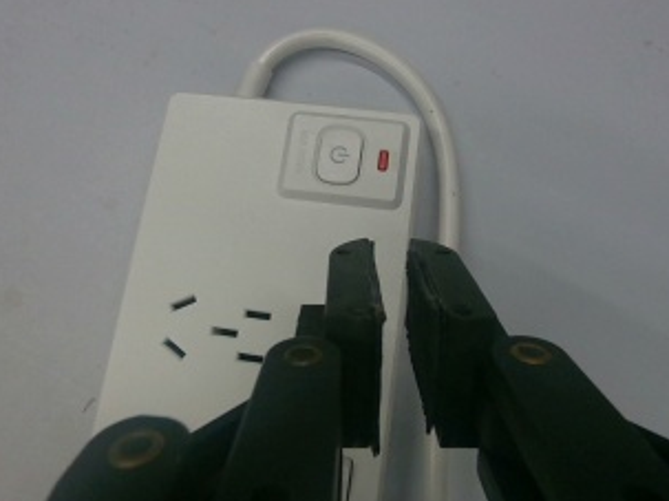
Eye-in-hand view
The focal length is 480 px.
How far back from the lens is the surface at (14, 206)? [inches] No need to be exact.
I'd estimate 7 inches.
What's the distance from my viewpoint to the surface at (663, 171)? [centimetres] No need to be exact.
About 17 centimetres from the camera.
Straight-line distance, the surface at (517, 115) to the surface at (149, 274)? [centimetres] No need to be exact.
Somewhere around 14 centimetres.
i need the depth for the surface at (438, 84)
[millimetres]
Close to 180 millimetres.
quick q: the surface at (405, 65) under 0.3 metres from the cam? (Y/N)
Y.
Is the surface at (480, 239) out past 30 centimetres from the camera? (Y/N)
N.
